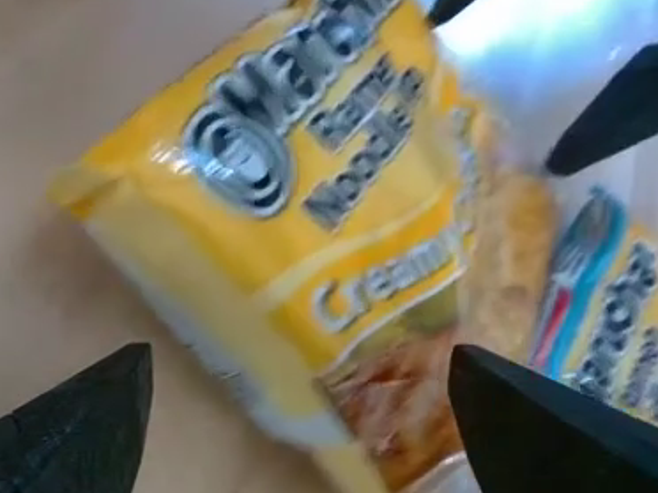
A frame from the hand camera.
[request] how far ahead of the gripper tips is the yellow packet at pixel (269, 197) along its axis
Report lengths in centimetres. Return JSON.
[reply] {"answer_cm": 0.7}
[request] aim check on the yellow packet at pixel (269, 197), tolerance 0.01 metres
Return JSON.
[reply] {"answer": false}
